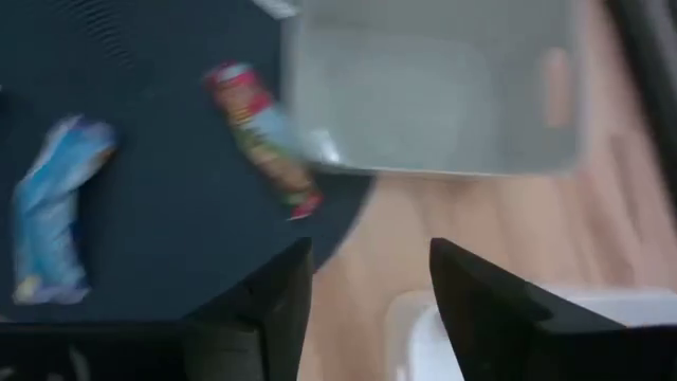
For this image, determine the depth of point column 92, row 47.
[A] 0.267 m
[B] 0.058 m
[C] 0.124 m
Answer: [A] 0.267 m
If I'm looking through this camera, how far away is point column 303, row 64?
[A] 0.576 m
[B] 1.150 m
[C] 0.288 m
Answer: [C] 0.288 m
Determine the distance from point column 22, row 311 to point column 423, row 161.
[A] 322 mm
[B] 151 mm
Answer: [A] 322 mm
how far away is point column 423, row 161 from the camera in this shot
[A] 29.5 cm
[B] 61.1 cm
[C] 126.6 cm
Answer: [A] 29.5 cm
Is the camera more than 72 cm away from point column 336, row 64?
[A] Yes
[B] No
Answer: [B] No
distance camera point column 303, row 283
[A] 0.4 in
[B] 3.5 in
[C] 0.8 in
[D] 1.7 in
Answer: [B] 3.5 in
